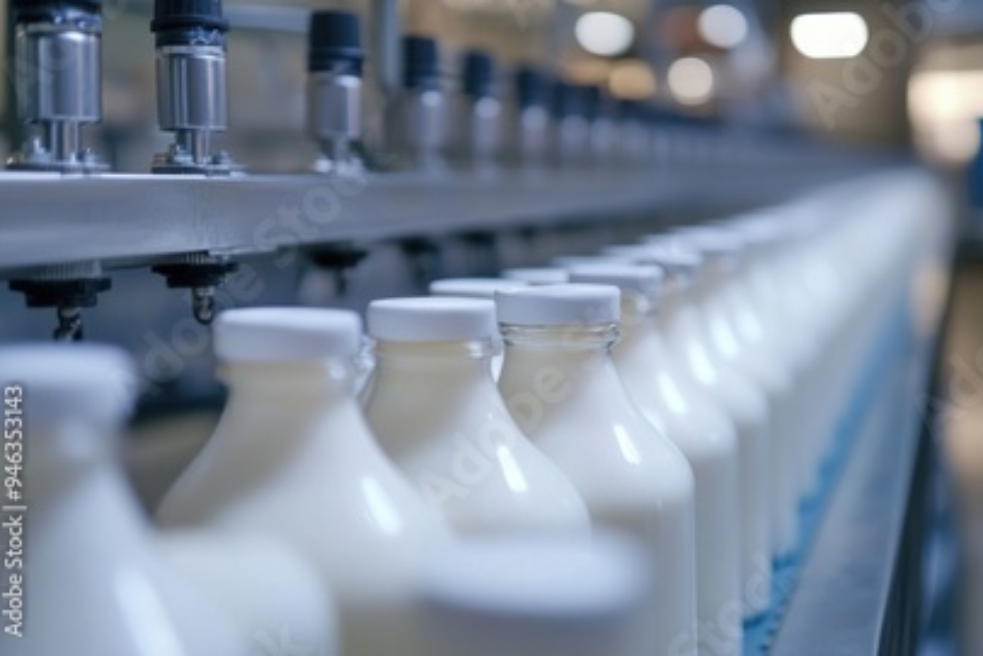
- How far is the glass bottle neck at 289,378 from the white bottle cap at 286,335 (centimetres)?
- 2.0 centimetres.
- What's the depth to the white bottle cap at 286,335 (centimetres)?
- 66.2 centimetres.
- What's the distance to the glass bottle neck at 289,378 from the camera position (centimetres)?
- 67.6 centimetres.
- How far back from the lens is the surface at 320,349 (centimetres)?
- 66.7 centimetres.
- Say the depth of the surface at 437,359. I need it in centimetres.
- 72.2 centimetres.
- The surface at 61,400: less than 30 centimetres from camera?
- No.
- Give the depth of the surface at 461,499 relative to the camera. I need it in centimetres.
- 70.5 centimetres.
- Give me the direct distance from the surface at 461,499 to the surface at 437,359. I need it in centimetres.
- 5.3 centimetres.
